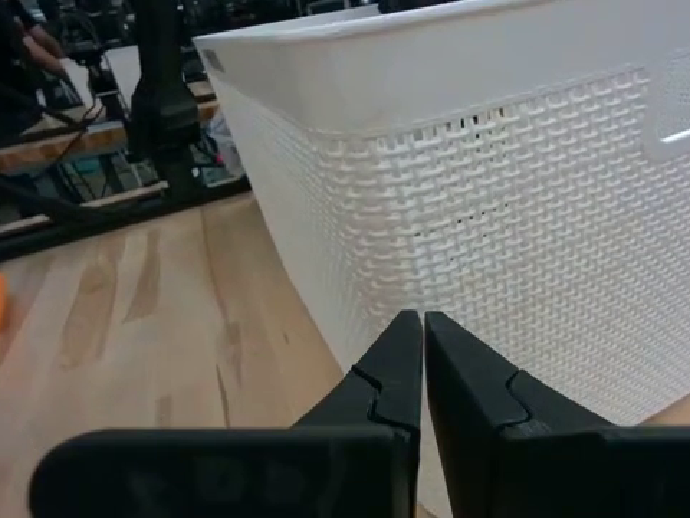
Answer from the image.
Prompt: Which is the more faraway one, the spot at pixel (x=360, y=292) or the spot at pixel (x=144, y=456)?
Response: The spot at pixel (x=360, y=292), it's more distant.

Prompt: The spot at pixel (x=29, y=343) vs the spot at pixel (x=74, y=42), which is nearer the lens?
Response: That would be the spot at pixel (x=29, y=343).

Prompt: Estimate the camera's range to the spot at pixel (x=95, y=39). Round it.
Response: The depth is 158 cm.

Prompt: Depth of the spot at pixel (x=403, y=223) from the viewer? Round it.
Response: The spot at pixel (x=403, y=223) sits about 12 cm away.

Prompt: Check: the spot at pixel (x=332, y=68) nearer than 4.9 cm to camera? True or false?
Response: false

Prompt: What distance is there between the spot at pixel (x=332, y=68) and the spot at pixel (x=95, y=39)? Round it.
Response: About 181 cm.

